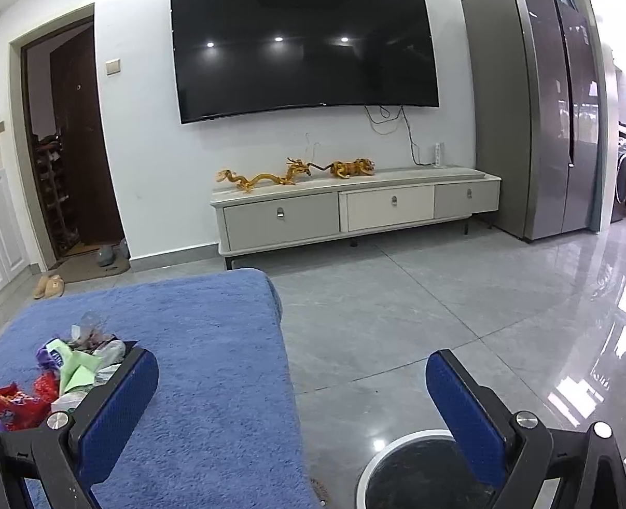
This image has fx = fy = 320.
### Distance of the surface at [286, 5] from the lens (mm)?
1369 millimetres

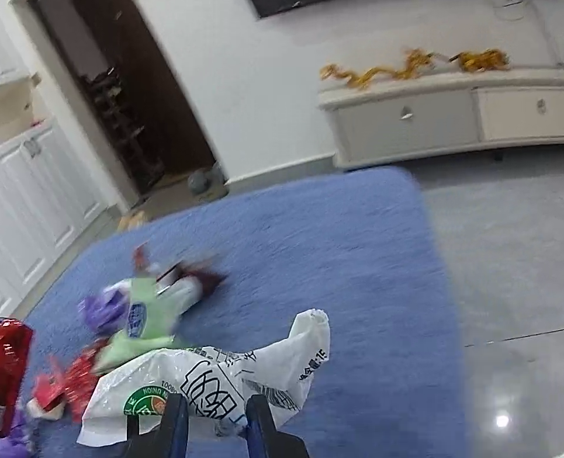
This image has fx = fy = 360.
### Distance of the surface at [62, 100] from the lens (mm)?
2104 millimetres

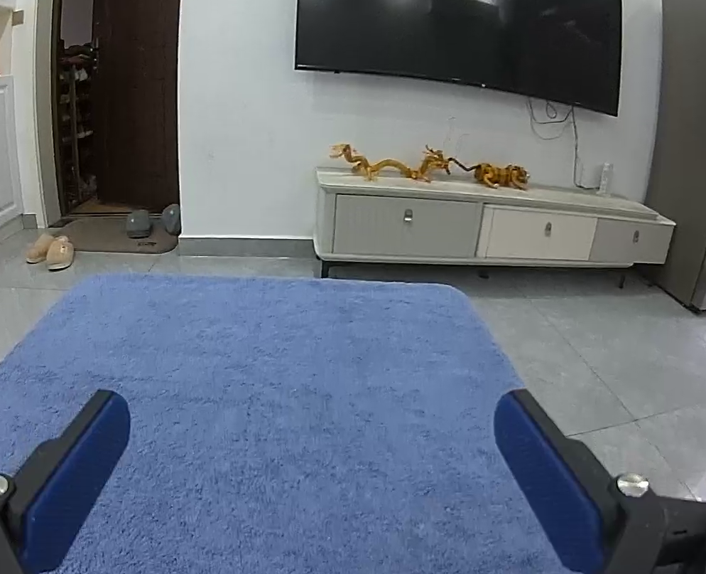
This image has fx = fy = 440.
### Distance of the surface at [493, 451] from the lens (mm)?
360 millimetres

